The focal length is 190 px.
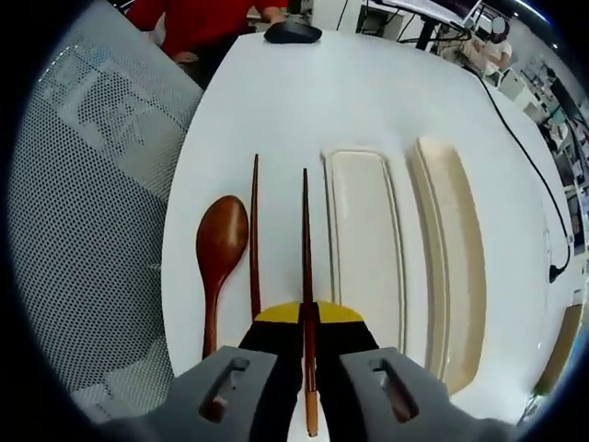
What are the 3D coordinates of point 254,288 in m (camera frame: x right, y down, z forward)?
(-0.036, 0.052, 0.129)

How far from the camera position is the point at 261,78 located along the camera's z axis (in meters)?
0.199

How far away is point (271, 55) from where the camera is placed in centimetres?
22.1

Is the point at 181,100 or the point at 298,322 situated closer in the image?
the point at 298,322

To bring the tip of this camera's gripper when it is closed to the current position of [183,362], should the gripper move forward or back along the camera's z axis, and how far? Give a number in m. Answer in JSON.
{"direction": "back", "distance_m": 0.022}

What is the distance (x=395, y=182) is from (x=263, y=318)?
144 mm

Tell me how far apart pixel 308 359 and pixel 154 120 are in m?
0.256

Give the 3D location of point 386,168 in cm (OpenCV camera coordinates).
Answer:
(7.3, -4.2, 15.9)

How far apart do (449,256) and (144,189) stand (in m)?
0.281

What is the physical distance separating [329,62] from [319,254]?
26.0 centimetres

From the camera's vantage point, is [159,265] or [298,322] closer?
[298,322]

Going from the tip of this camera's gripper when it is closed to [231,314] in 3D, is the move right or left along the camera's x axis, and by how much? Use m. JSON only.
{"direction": "left", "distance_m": 0.065}

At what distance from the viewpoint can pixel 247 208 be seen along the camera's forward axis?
14.7 cm

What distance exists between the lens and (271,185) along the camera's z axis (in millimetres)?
153

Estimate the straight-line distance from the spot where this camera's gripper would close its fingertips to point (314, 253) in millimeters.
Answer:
30

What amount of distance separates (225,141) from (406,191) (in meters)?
0.173

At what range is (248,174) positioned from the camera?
156 millimetres

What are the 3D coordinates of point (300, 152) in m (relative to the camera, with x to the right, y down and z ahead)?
(-0.003, -0.055, 0.162)

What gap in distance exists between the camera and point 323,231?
0.465 feet

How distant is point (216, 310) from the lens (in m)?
0.123

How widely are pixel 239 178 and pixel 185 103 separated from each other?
142 millimetres

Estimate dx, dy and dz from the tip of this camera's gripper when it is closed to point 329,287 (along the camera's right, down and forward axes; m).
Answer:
(0.007, -0.005, 0.002)

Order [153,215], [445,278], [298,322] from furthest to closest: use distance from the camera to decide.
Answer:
1. [153,215]
2. [445,278]
3. [298,322]

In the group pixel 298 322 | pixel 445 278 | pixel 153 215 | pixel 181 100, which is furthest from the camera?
pixel 181 100

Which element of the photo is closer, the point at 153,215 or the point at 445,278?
the point at 445,278

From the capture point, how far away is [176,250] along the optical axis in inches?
5.33

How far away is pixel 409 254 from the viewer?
0.136 meters
